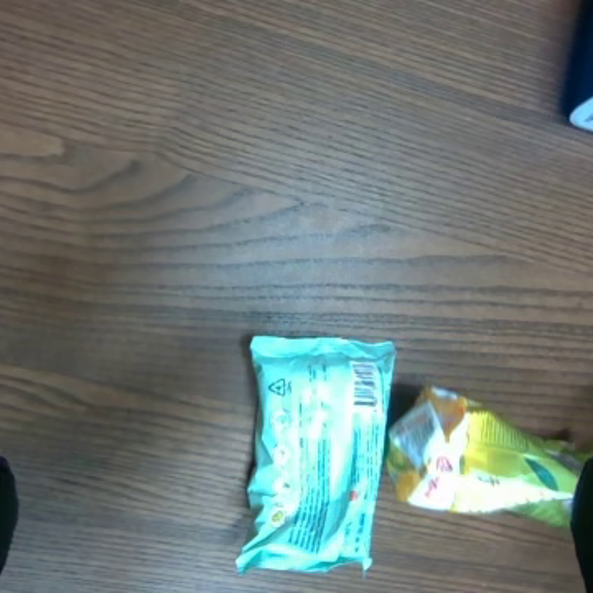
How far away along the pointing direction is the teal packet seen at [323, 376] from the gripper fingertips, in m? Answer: Still 0.171 m.
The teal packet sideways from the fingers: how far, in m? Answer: For the teal packet: 0.019 m right.
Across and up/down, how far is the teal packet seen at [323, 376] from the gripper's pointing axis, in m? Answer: You'd move 0.019 m right and 0.093 m down.
